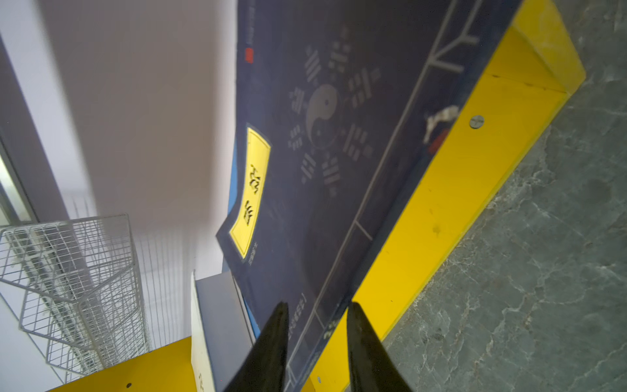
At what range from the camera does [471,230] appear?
0.187 m

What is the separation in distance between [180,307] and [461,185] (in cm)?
72.3

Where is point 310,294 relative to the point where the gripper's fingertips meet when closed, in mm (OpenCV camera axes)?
(-2, 0, 19)

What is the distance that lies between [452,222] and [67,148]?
1.598 ft

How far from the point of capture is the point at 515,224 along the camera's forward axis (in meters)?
0.163

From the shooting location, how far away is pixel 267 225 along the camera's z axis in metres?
0.151

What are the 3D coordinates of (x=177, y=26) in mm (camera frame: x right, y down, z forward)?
(-187, -204, 295)

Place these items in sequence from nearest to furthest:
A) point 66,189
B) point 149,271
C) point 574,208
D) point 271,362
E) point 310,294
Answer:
point 271,362
point 310,294
point 574,208
point 66,189
point 149,271

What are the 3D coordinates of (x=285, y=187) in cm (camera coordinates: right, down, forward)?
(-1.8, -0.1, 12.5)

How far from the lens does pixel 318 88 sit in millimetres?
92

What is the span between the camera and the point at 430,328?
0.221 meters

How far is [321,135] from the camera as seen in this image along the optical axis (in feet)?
0.314

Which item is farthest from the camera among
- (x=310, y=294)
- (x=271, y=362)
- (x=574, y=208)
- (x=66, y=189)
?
(x=66, y=189)

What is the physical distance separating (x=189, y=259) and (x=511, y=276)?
0.593 m

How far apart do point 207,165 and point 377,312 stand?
37.3cm

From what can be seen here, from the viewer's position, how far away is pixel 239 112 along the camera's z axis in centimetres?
16.5

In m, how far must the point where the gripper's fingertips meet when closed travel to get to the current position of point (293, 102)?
0.091

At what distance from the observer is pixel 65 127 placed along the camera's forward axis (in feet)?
0.970

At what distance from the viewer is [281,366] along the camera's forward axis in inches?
2.98

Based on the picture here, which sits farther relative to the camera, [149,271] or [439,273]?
[149,271]

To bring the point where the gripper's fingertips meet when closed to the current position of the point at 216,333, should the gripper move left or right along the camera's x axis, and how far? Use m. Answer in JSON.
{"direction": "left", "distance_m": 0.098}

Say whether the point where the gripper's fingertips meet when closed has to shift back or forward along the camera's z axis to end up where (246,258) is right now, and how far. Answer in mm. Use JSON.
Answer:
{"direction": "forward", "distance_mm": 86}

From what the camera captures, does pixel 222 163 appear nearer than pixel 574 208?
No

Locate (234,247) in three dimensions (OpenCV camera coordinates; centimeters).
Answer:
(-7.2, 4.8, 19.4)

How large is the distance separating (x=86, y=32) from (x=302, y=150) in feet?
1.121

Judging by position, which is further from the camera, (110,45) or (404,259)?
(110,45)

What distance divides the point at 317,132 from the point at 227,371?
8.52 inches
